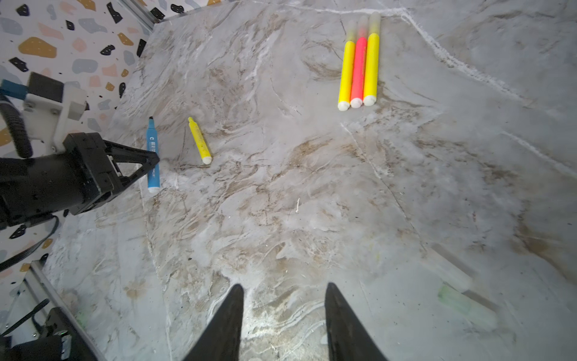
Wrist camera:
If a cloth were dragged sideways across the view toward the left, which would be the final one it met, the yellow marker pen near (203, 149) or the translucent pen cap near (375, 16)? the yellow marker pen
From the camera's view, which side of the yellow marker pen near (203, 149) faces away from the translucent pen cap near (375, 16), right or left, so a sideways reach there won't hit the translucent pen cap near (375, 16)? left
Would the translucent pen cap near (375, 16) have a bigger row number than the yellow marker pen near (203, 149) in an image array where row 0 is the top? no
